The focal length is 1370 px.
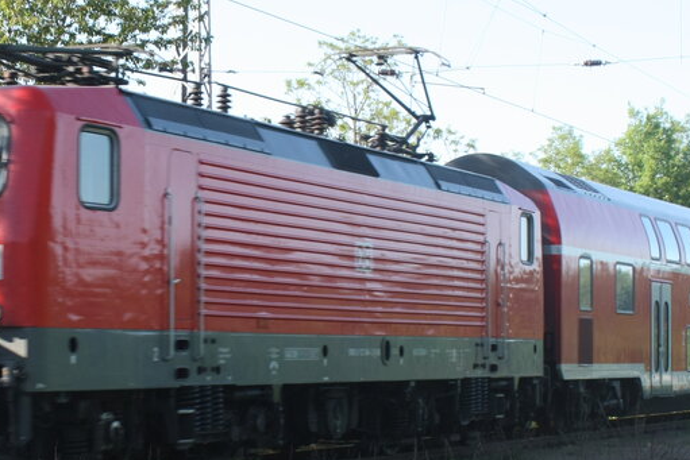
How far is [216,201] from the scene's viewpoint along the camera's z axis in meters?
12.4

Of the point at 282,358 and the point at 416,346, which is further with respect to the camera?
the point at 416,346

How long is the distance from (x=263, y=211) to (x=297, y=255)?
2.37ft

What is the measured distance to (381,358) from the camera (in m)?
15.0

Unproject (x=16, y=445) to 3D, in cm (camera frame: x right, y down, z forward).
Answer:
(-249, 164, 1019)

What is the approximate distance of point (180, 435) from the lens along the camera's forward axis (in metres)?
12.0

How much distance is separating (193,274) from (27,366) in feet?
7.57

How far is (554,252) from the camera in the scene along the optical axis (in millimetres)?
19782

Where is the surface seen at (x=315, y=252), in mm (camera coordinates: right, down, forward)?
(-303, 231, 13854)

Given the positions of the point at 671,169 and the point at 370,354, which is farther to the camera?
the point at 671,169

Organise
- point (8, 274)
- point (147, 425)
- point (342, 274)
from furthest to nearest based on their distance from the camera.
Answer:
point (342, 274) → point (147, 425) → point (8, 274)

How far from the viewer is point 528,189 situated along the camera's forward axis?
65.4ft

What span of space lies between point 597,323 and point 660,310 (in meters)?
2.49

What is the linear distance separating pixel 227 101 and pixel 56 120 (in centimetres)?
478

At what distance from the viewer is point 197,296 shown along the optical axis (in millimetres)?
12086

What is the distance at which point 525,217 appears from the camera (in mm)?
18848

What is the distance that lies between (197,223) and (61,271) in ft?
6.28

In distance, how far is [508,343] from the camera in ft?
59.4

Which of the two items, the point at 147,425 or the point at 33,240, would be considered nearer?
the point at 33,240

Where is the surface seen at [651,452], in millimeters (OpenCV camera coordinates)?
(3744, 2751, 17440)

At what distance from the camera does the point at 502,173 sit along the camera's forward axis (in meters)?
20.3

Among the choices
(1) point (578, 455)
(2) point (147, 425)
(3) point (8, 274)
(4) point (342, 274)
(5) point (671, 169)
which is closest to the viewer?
(3) point (8, 274)

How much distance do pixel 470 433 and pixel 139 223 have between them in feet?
27.3
